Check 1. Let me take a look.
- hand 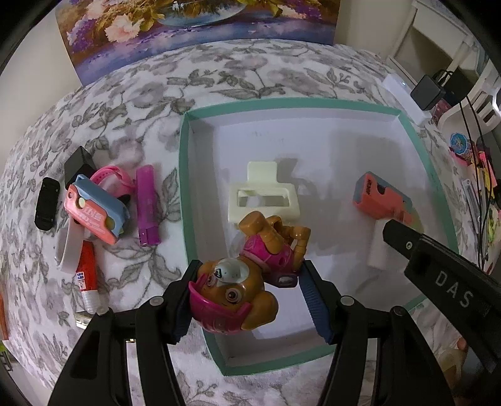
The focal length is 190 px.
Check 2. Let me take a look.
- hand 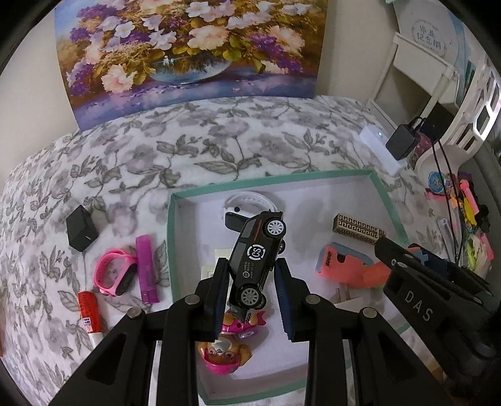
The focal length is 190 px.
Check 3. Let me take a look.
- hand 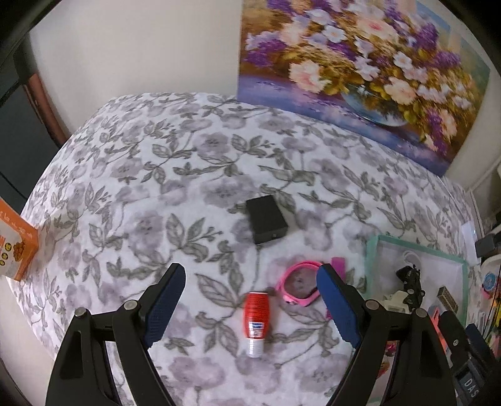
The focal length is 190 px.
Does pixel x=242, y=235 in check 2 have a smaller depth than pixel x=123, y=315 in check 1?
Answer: no
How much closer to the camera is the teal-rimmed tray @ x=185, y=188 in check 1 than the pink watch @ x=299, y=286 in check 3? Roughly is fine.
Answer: 3 inches
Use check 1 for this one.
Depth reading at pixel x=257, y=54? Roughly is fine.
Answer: 10 inches
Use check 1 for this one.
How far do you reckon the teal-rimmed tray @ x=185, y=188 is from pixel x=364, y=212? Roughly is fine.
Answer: 7 inches
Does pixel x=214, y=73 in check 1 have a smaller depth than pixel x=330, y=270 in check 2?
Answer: no
